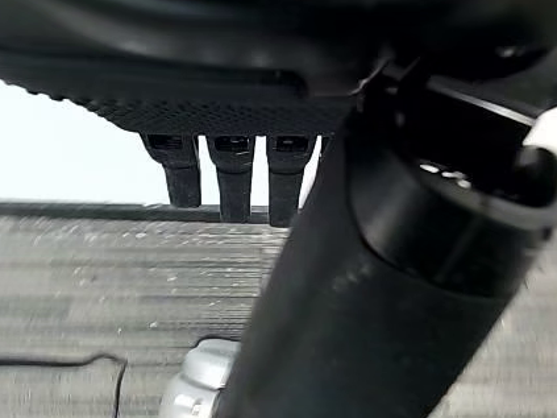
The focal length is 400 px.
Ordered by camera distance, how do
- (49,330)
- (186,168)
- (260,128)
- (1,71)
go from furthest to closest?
(49,330), (186,168), (260,128), (1,71)

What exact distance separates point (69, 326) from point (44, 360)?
0.06m

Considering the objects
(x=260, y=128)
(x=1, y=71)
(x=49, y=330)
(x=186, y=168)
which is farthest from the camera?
(x=49, y=330)

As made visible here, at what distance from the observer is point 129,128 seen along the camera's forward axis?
0.09 metres

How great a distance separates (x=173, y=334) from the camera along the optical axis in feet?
2.07

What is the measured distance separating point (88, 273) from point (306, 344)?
0.65 m

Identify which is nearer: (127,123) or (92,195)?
(127,123)

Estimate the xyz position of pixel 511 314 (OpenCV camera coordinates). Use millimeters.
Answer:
(378, 170, 666)

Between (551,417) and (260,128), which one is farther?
(551,417)

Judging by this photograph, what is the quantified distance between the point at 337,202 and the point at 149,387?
25.32 inches

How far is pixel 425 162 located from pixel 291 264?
0.106 feet

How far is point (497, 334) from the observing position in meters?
0.66

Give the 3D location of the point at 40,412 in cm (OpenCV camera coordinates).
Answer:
(-35.6, 30.2, 60.0)

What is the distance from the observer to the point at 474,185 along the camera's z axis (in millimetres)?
61

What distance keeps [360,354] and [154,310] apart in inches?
24.29

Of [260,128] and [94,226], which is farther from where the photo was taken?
[94,226]

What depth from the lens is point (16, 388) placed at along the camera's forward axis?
0.60 meters

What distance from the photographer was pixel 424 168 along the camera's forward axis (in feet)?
0.20

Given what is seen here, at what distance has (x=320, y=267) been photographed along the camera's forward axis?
74 millimetres

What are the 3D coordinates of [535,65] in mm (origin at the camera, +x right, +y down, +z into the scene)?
(40, -22, 62)

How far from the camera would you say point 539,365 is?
65.2 centimetres

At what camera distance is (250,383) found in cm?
9.1

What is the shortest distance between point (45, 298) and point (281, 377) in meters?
0.67
